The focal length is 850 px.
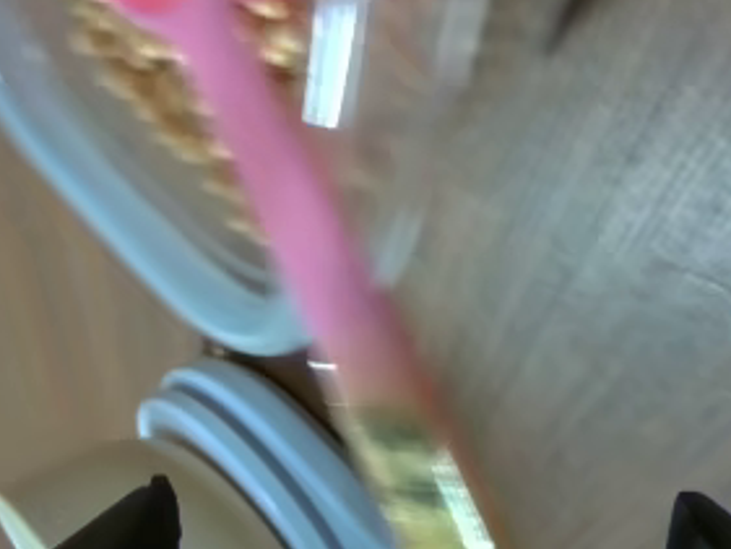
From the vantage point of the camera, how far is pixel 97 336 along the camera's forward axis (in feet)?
1.742

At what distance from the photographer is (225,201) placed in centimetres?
15.3

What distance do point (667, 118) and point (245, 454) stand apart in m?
0.221

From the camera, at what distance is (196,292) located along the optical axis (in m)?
0.148

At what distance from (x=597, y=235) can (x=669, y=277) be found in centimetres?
1.7

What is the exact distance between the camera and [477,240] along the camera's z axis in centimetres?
20.2

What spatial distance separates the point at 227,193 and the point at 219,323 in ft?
0.083

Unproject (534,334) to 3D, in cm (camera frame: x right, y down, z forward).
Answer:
(4.1, 1.4, 20.4)

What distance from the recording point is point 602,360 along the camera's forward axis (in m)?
0.190

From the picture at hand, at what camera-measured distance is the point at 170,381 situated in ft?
1.211

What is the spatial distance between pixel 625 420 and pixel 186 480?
182 mm

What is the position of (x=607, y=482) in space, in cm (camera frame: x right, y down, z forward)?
(6.1, 5.2, 21.3)

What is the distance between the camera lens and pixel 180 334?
406 mm

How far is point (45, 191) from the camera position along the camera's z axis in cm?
45.5

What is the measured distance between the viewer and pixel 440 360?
9.58 inches

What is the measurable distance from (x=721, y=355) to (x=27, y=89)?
0.477 ft

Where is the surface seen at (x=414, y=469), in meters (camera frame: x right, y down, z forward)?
(0.005, 0.020, 0.090)

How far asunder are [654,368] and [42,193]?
1.226 feet
